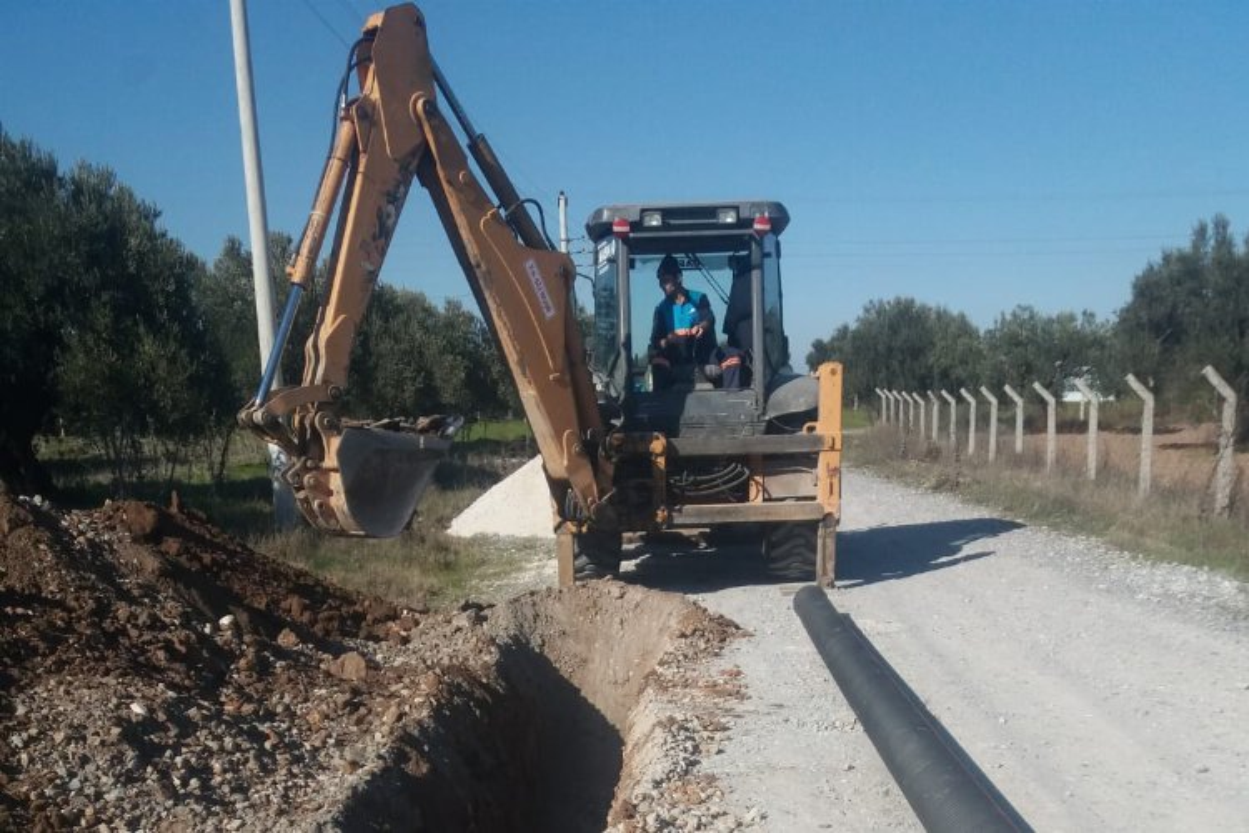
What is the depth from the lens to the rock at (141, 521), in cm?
809.4
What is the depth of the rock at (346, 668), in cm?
685.9
